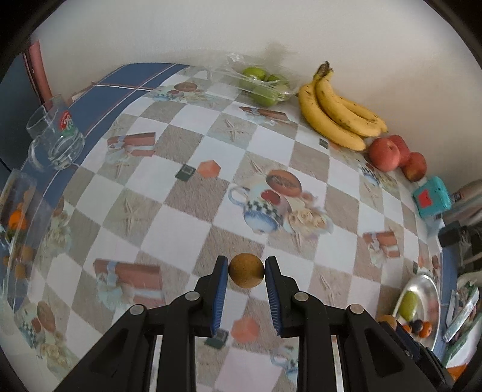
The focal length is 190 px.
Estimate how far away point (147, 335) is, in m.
0.06
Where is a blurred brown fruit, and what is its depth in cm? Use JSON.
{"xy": [246, 273], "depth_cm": 11.3}
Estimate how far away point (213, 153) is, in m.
0.25
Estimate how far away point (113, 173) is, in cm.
21.0
